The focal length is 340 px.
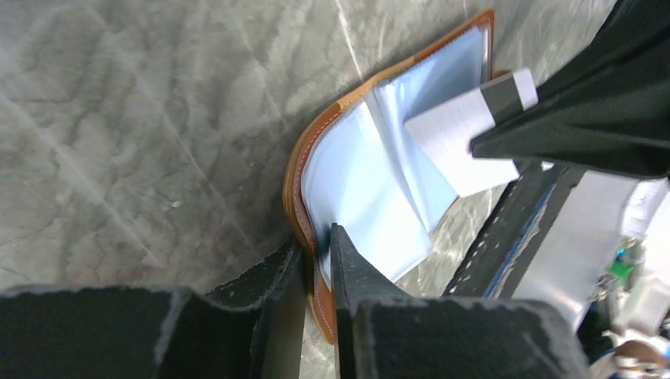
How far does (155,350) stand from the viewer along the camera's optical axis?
0.03 metres

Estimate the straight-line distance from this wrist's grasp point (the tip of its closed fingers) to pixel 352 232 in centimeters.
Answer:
2.1

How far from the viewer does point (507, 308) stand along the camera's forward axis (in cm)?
3.3

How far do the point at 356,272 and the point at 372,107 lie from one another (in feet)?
0.28

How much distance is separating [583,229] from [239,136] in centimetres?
48.4

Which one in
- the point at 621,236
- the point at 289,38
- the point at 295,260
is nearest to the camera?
the point at 295,260

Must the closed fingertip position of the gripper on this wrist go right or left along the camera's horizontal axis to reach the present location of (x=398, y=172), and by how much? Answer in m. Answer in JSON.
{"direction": "right", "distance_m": 0.039}

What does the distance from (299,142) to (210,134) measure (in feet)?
0.11

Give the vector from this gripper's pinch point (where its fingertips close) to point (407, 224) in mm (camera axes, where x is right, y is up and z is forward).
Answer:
(46, -1, 39)

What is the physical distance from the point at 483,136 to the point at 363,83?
0.06m

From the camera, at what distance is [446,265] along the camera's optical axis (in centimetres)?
24.5

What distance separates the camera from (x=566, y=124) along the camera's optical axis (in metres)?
0.14

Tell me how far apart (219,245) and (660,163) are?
0.625 ft

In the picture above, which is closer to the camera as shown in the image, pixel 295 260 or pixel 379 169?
pixel 295 260

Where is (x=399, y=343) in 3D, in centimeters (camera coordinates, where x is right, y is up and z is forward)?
(0.6, -1.4, 3.1)

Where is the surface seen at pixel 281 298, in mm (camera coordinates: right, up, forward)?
(-11, -23, 74)

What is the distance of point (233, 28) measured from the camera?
10.9 centimetres

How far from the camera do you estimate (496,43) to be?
0.651ft

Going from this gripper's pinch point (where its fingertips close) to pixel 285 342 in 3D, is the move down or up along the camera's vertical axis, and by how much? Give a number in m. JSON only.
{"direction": "down", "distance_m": 0.019}

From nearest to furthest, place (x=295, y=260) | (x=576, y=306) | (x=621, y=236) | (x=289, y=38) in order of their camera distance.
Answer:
(x=295, y=260) < (x=289, y=38) < (x=576, y=306) < (x=621, y=236)

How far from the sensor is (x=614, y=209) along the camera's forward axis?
1.706 ft

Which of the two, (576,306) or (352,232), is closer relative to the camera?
(352,232)

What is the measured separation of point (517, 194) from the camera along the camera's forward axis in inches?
11.04

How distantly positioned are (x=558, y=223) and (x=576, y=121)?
10.52 inches

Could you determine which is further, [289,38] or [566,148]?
[566,148]

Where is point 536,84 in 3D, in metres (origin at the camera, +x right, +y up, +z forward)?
(0.146, 0.077, 0.243)

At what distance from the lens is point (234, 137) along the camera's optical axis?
120mm
